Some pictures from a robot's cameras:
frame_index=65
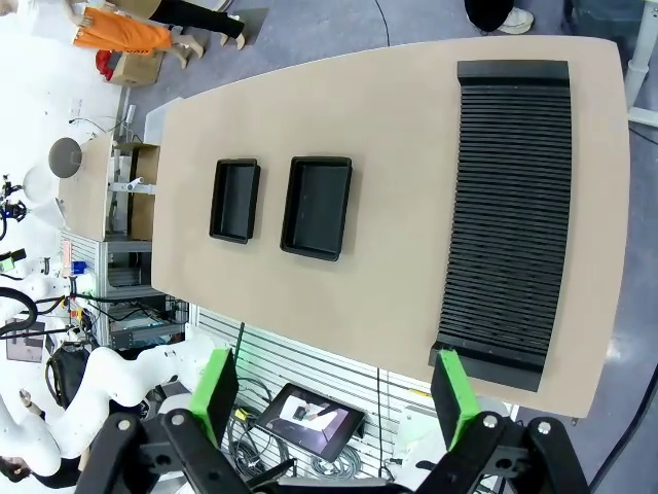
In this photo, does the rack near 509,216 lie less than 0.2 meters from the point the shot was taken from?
no
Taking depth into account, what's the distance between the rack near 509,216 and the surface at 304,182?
0.40 meters
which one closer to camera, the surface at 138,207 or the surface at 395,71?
the surface at 395,71
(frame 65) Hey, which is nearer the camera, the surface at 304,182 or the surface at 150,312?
the surface at 304,182
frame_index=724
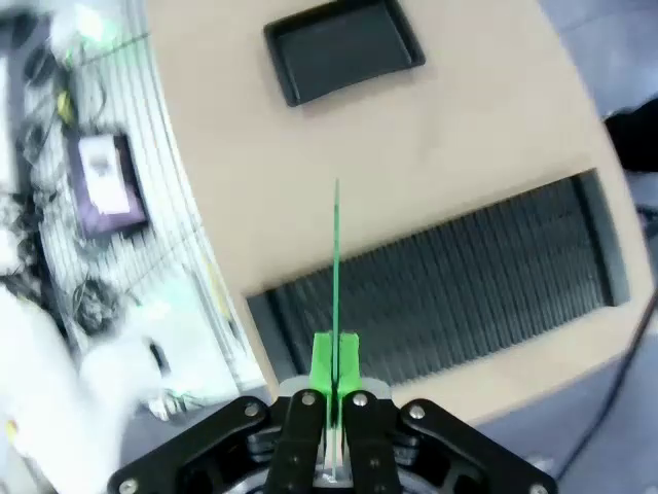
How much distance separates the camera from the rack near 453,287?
0.43 meters
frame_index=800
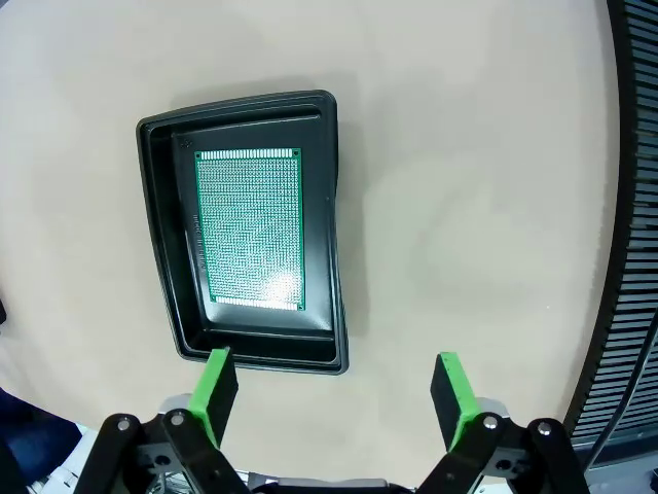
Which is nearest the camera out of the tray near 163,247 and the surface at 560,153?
the surface at 560,153
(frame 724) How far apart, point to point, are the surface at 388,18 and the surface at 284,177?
0.28 meters
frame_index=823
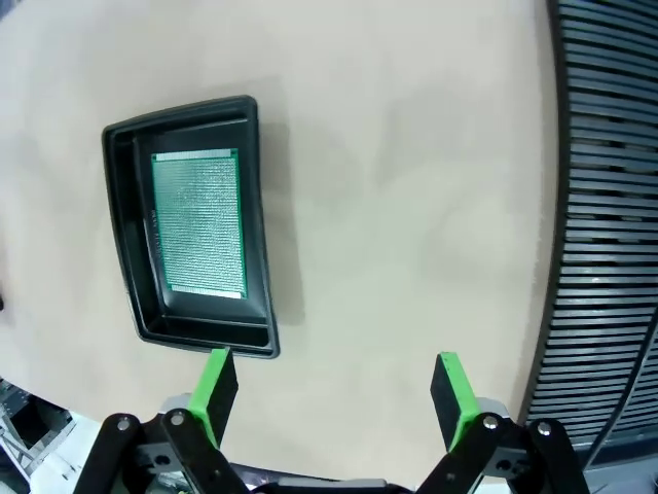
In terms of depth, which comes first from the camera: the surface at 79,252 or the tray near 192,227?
the tray near 192,227
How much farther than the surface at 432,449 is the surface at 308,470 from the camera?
0.05 meters
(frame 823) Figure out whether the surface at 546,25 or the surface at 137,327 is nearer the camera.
the surface at 546,25
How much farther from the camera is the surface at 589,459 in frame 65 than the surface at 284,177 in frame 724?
0.59 meters
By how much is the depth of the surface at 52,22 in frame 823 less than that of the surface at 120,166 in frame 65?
2.00 meters
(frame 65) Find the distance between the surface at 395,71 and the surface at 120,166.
2.30 meters
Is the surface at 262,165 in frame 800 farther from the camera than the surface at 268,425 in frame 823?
no
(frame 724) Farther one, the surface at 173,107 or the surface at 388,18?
the surface at 173,107
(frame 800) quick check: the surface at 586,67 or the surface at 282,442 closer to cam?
the surface at 586,67
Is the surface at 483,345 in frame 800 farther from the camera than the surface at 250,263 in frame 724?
no
